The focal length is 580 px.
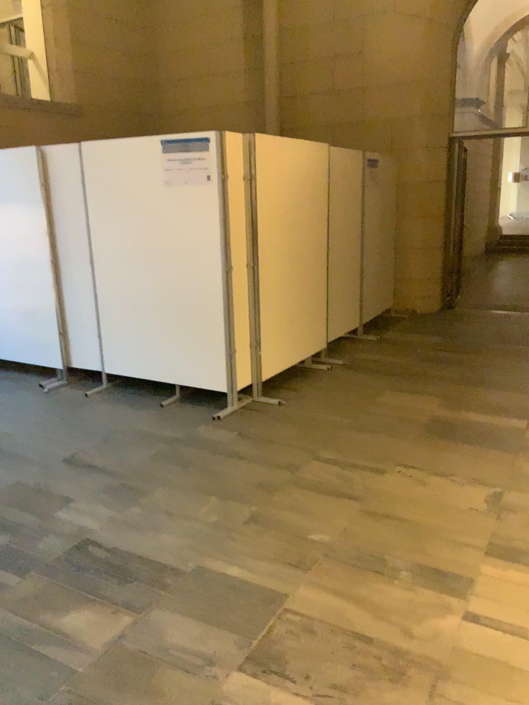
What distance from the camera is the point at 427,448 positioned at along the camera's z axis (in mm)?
3527

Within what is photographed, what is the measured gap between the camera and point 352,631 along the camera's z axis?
6.78ft

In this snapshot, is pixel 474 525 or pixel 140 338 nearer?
pixel 474 525

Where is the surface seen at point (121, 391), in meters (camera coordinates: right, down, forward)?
(-1.14, 0.37, 4.68)

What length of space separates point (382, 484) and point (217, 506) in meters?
0.89

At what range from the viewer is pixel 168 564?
8.11ft

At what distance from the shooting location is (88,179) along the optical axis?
175 inches

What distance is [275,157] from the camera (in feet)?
14.3

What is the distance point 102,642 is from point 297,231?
346 cm

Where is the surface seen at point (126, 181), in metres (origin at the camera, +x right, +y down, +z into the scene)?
(-1.00, -1.19, 4.26)

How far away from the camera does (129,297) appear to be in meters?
4.52

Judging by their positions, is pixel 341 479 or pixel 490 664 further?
pixel 341 479

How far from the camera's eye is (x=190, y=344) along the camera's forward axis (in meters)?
4.34

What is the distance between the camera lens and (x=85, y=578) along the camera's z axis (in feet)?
7.91

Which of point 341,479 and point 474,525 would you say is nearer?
point 474,525

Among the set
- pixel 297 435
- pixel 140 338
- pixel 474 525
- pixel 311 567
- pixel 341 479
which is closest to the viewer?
pixel 311 567

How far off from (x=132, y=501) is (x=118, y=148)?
8.41 feet

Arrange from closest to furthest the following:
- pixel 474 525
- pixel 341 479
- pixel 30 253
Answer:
1. pixel 474 525
2. pixel 341 479
3. pixel 30 253

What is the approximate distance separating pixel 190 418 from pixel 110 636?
6.89 feet

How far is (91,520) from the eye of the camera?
2844 mm

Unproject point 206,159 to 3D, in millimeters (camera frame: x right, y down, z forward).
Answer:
(-379, -1238, 3912)

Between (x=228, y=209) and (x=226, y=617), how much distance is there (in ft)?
8.74

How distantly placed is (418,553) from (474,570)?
23cm
